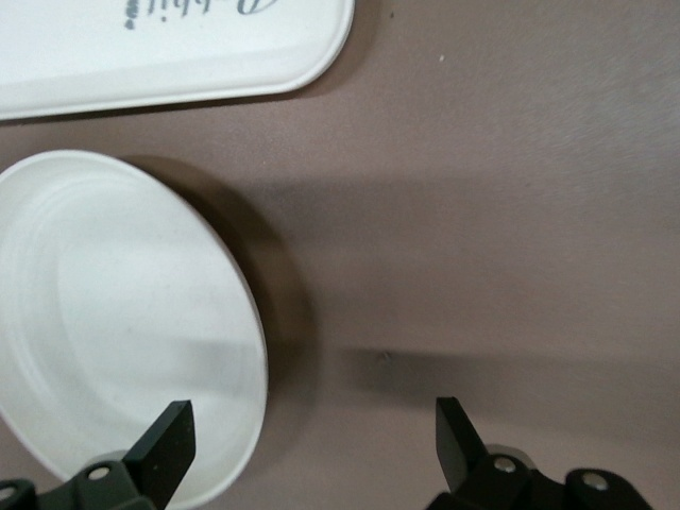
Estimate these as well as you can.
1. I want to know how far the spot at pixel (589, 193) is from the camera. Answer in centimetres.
around 15.6 cm
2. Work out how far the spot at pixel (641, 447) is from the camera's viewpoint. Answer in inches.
around 6.7 in
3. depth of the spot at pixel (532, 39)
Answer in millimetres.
around 151 mm
